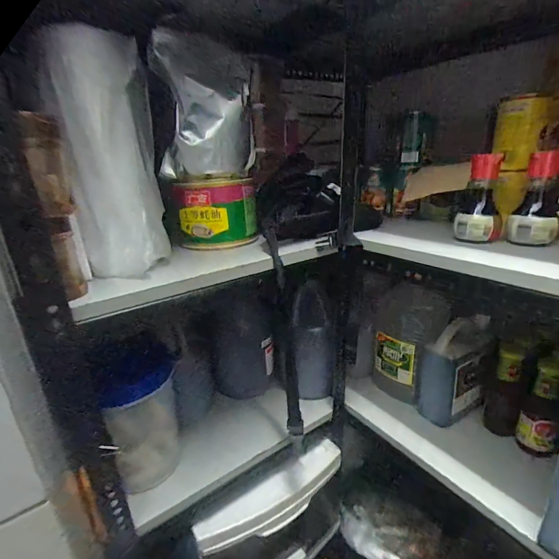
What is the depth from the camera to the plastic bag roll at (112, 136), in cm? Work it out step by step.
Edge pixels: (83, 23), (120, 278)
Actual size parallel to the image plane ≈ 34.9 cm
Size in the image = √((120 − 83)² + (278 − 23)²) = 258 px
Focal length ≈ 350 px
Distance = focal length × actual size ÷ size in the image = 350 × 34.9 ÷ 258 = 47.3 cm
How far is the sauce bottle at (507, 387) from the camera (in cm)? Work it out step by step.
Edge pixels: (514, 338), (500, 436)
Actual size parallel to the image plane ≈ 19.5 cm
Size in the image = √((514 − 500)² + (436 − 338)²) = 99 px
Distance = focal length × actual size ÷ size in the image = 350 × 19.5 ÷ 99 = 68.9 cm
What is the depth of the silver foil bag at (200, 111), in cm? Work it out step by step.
Edge pixels: (198, 34), (198, 177)
Actual size parallel to the image plane ≈ 23.9 cm
Size in the image = 177 − 34 = 143 px
Distance = focal length × actual size ÷ size in the image = 350 × 23.9 ÷ 143 = 58.5 cm
